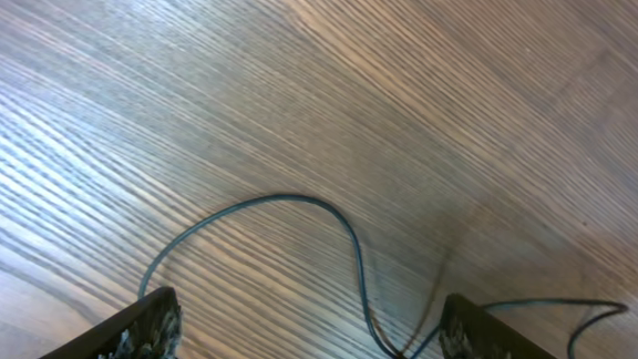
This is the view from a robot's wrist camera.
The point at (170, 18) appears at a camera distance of 192mm.
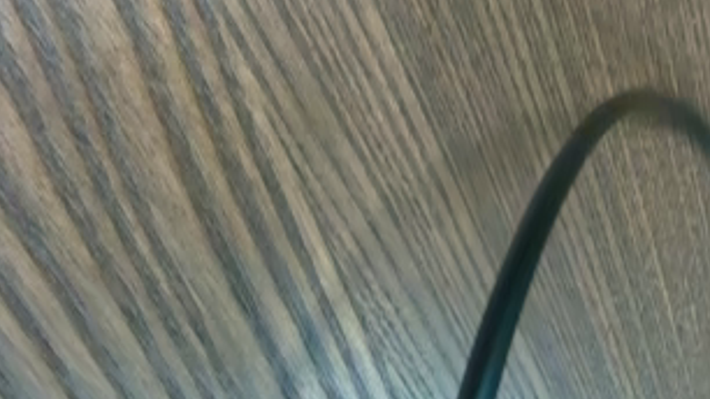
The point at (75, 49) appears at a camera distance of 107mm.
